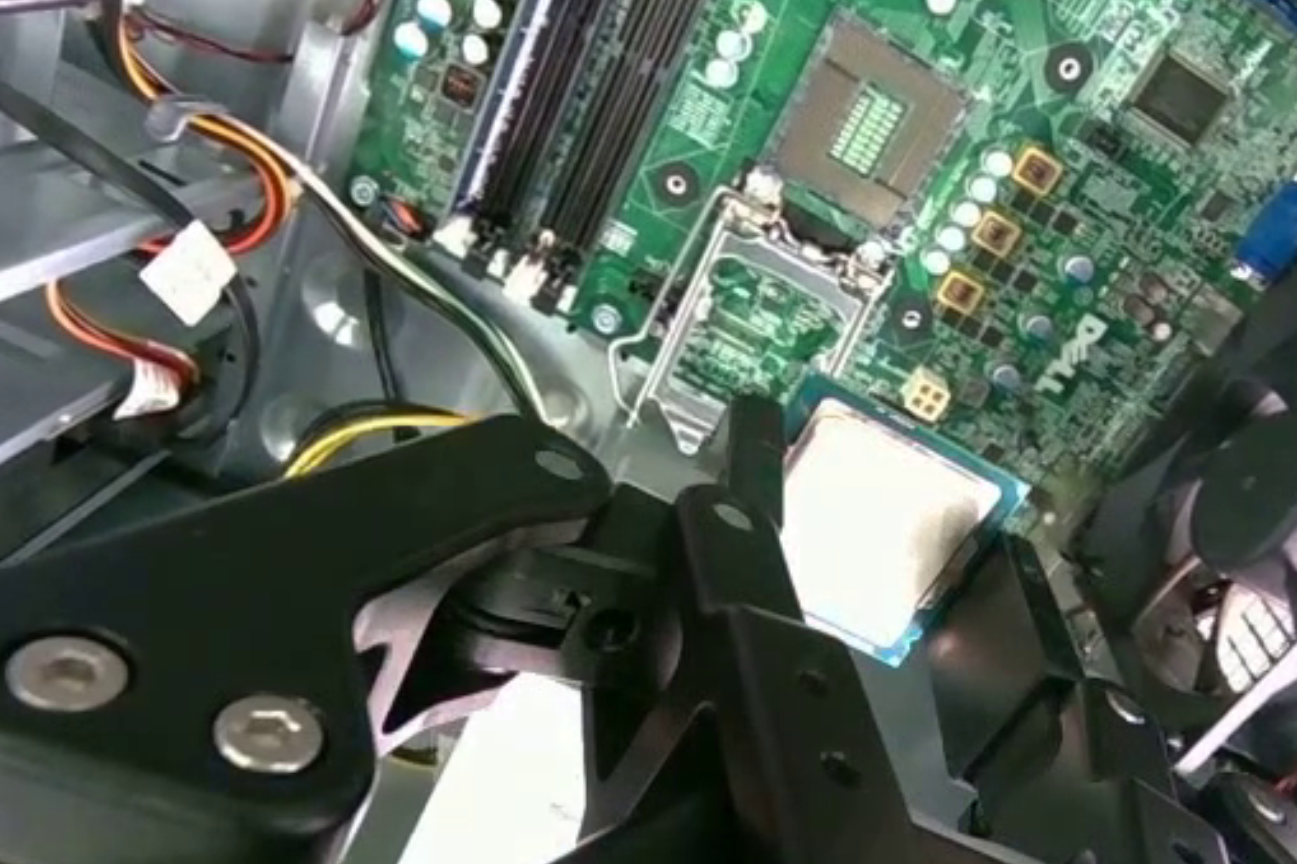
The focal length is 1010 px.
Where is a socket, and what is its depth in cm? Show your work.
Location: (862, 105)
Opposite edges: (825, 198), (906, 54)
Apparent span = sqrt((906 - 825)^2 + (198 - 54)^2) = 165 px
True span ≈ 4.0 cm
Depth = focal length * true span / apparent span = 1010 * 4.0 / 165 = 24.5 cm
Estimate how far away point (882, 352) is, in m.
0.296
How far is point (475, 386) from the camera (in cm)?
31.4
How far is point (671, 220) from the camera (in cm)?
27.7
